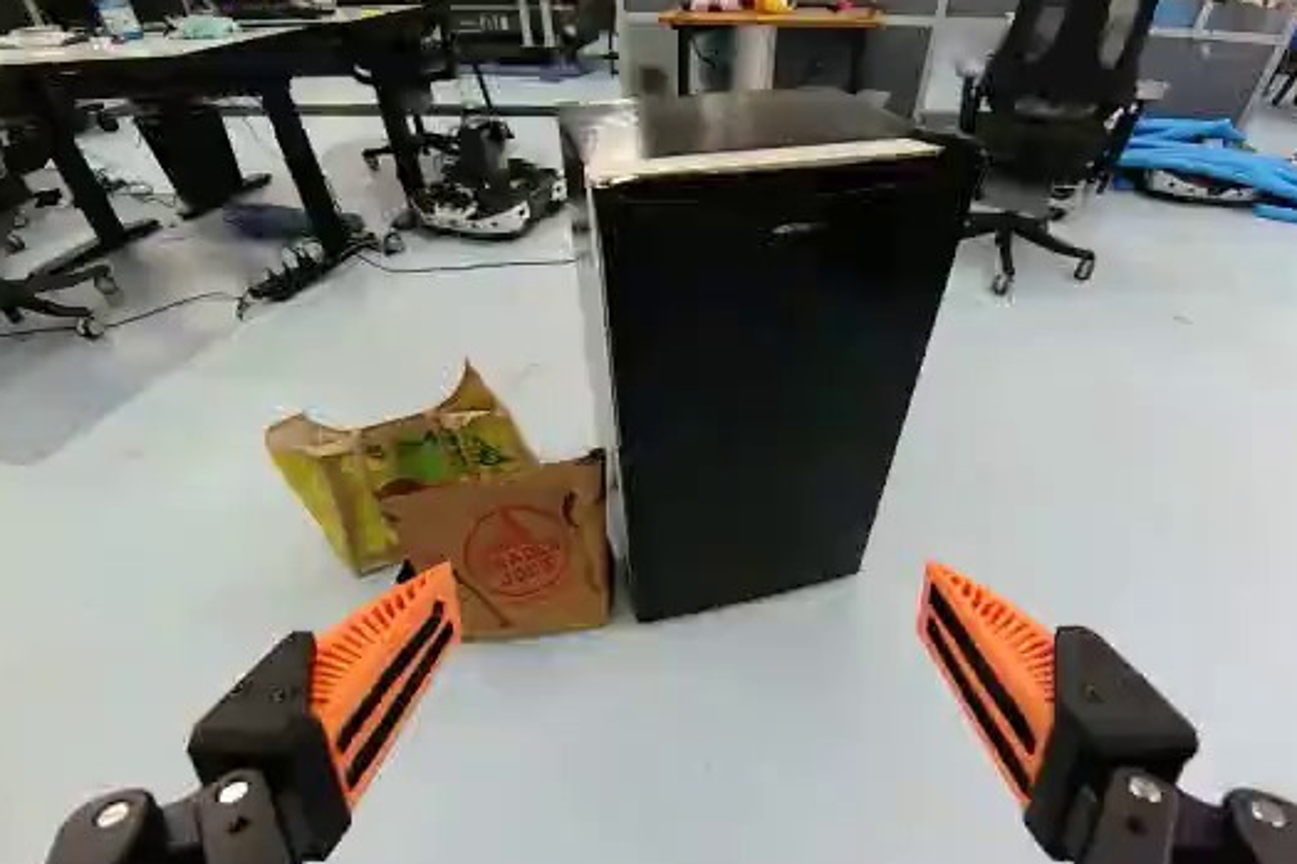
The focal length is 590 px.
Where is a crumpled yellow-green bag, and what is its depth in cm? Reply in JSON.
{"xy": [337, 486], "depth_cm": 113.6}
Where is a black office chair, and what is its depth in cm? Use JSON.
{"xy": [1065, 68], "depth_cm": 179.2}
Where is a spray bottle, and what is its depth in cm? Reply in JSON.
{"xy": [107, 3], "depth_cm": 177.4}
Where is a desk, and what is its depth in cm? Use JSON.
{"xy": [241, 48], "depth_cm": 159.6}
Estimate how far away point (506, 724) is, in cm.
96.1
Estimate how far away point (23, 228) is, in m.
2.621
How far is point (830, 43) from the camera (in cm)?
296.7
